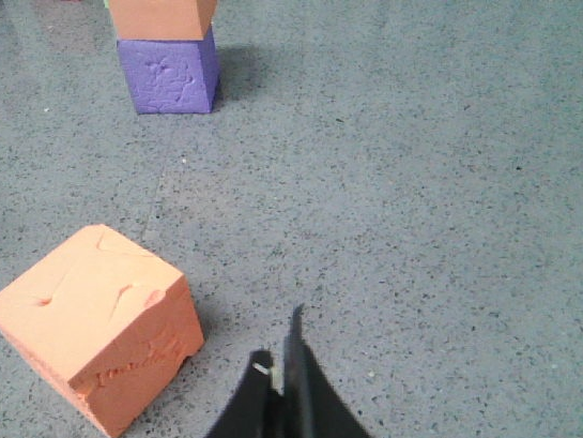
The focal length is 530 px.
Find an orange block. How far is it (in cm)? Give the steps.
Location: (155, 20)
Edges: (112, 20), (211, 20)
Apparent size = 211 - 112 = 99 px
True size ≈ 6.6 cm
Depth = focal length * true size / apparent size = 530 * 6.6 / 99 = 35.3 cm
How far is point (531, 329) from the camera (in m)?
0.267
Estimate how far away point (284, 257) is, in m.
0.308
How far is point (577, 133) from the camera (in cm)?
36.5
